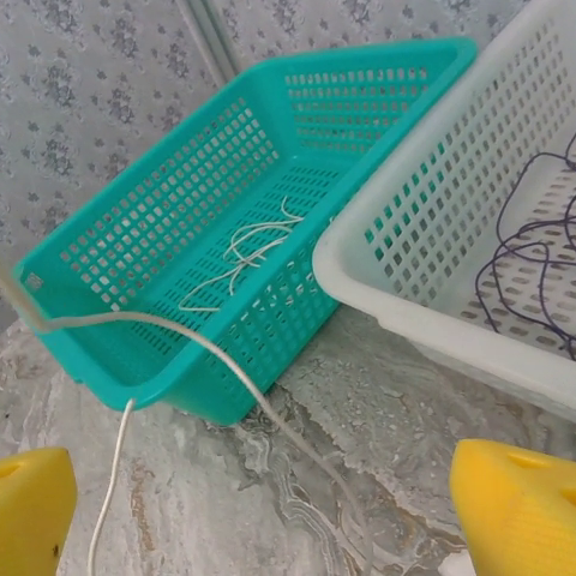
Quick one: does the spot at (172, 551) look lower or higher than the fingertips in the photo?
Lower.
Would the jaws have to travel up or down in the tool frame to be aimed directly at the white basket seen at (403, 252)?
Down.
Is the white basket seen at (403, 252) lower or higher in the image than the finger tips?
Higher.
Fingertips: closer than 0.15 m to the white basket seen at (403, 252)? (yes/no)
No.
